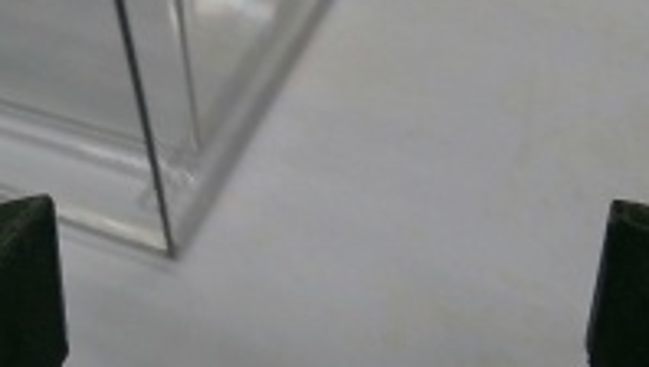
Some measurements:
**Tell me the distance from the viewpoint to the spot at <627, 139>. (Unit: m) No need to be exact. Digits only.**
0.20

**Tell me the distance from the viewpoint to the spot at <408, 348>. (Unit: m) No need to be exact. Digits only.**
0.15

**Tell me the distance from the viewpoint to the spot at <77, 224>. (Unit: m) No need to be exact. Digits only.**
0.17

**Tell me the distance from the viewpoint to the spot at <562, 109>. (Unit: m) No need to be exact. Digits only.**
0.20

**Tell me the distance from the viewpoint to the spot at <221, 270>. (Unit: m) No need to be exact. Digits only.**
0.16

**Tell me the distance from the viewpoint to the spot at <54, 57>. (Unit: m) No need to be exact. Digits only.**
0.21

